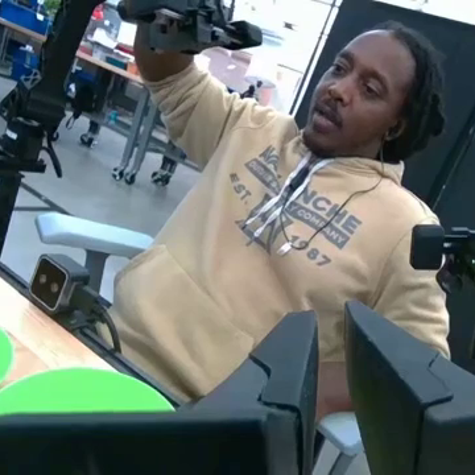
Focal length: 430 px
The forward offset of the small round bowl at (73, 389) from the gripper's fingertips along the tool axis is 0.154 m.
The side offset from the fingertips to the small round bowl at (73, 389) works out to 0.164 m left.
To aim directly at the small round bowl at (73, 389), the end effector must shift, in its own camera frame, down.
